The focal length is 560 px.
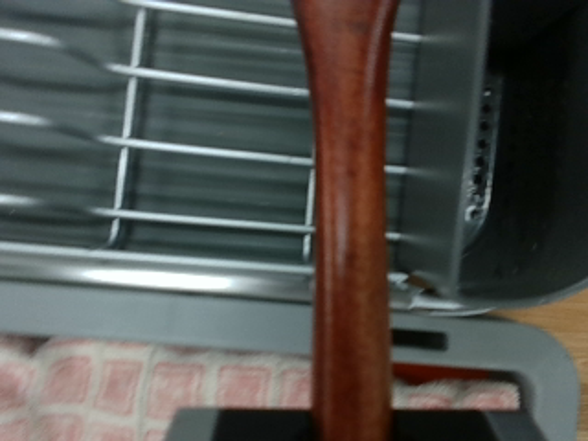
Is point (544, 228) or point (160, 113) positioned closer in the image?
point (544, 228)

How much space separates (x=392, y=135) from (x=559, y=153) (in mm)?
82

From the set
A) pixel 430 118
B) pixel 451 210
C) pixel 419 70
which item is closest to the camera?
pixel 451 210

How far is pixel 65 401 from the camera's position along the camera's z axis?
0.203 metres

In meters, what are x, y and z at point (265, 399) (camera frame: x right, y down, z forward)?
(-0.013, 0.063, 0.198)

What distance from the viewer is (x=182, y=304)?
7.00 inches

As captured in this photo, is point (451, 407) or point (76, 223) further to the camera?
point (76, 223)

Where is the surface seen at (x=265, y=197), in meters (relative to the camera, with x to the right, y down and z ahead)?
(-0.018, -0.010, 0.267)

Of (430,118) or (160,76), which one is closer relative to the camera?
(430,118)

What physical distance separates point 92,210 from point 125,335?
9.8 cm

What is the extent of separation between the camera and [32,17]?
263 millimetres

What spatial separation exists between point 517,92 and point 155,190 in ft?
0.554

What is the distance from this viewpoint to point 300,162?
253mm

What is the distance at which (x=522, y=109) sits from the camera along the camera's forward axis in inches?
9.45

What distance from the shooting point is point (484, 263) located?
0.730 feet

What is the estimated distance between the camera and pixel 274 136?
0.881ft

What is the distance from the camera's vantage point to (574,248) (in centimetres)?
17.5

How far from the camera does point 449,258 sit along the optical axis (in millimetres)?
158

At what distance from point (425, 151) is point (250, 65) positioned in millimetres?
102

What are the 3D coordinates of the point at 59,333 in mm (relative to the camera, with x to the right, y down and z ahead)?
(-76, 35, 175)

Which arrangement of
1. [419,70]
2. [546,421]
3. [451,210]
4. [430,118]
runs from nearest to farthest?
[451,210]
[546,421]
[430,118]
[419,70]

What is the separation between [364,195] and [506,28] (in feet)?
0.573

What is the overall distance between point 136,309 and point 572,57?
175 millimetres
